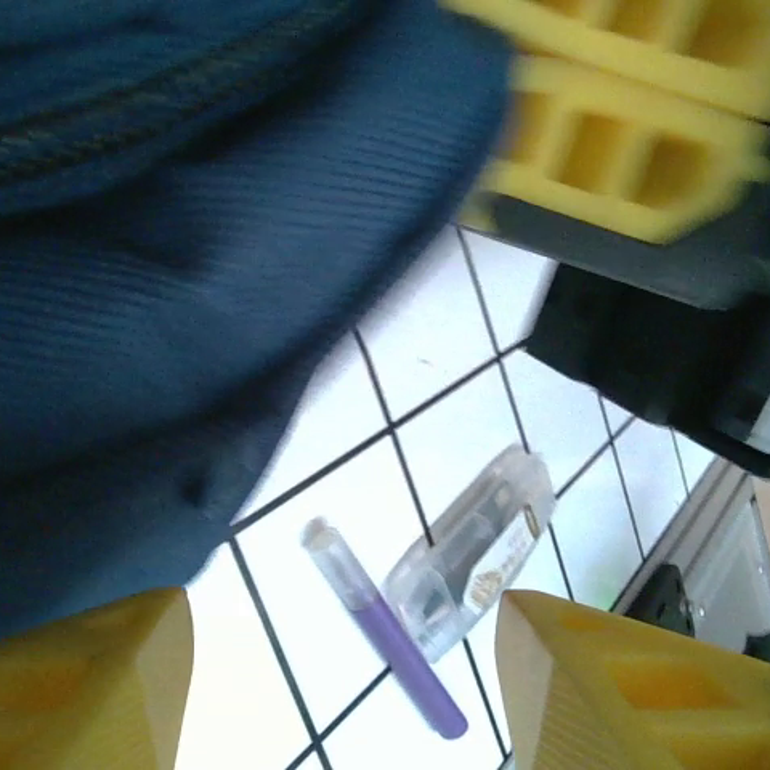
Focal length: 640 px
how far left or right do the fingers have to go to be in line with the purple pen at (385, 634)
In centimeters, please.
2.2 cm right or so.
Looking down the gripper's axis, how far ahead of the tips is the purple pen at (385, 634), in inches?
Around 5.5 in to go.
